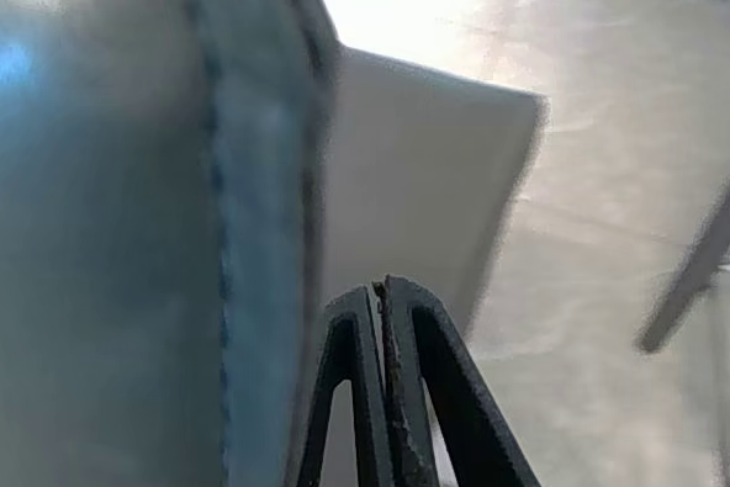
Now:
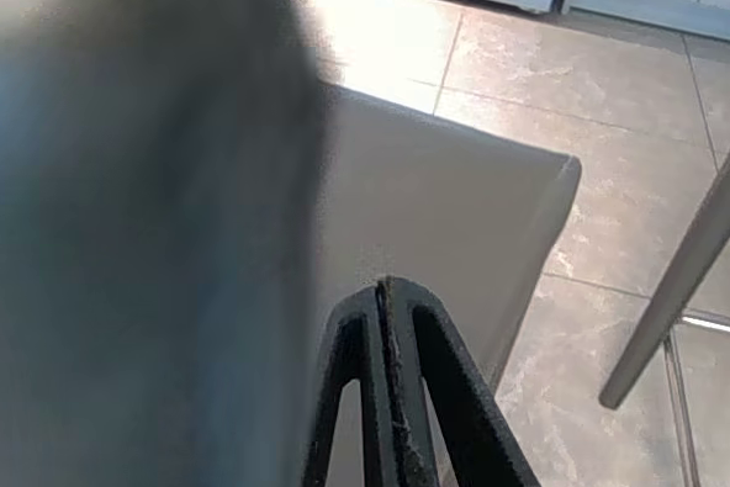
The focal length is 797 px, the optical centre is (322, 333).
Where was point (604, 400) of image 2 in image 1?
[643, 345]
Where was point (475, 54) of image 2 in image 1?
[537, 5]
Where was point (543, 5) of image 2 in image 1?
out of view
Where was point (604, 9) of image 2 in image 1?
out of view
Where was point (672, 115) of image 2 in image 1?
out of view
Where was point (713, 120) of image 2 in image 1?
out of view
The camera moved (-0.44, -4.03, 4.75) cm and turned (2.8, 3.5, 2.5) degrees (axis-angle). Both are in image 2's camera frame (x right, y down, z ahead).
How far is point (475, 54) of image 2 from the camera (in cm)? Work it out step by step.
Same point in image 1: (537, 5)
Lens distortion: small
Without the rotation = (537, 5) rotated by (-2.8, -3.5, -2.5) degrees = (469, 46)
Disparity in y = 46 − 54 = -8 px, too small to triangulate
Estimated depth ≈ 196.0 cm
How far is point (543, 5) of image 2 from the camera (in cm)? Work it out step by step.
Same point in image 1: out of view, so can't triangulate
Estimated depth ≈ 214.8 cm
